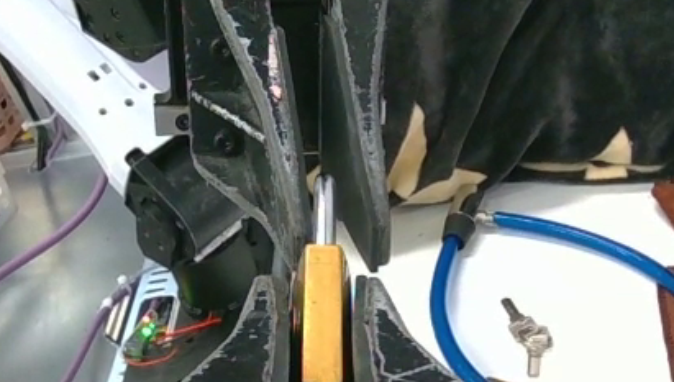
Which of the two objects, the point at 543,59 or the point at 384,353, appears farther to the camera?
the point at 543,59

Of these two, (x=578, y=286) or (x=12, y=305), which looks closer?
(x=578, y=286)

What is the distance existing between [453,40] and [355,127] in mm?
362

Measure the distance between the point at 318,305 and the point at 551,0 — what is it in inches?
17.66

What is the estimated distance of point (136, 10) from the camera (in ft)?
1.061

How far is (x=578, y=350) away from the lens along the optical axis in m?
0.462

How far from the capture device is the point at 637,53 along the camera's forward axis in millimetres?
518

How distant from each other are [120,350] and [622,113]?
0.423 meters

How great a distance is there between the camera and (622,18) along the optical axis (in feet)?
1.677

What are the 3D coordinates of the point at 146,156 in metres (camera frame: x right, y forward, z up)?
(-0.124, 0.462, 0.022)

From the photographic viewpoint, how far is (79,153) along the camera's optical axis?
2.627ft

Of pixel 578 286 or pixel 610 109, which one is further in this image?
pixel 610 109

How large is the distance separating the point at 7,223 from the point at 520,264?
1.663 ft

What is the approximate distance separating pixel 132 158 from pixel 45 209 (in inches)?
12.42

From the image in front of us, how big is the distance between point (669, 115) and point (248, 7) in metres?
0.443

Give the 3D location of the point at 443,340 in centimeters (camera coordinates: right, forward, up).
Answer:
(7.0, 46.6, -9.9)

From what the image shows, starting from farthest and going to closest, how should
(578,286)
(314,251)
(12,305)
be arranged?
(12,305) → (578,286) → (314,251)

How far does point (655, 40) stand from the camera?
51.2cm

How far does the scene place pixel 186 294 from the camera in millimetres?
528

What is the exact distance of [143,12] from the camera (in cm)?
32.2

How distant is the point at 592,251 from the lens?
0.527m

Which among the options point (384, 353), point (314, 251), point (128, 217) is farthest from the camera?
point (128, 217)

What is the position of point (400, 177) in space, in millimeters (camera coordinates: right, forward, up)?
(50, 551, 10)
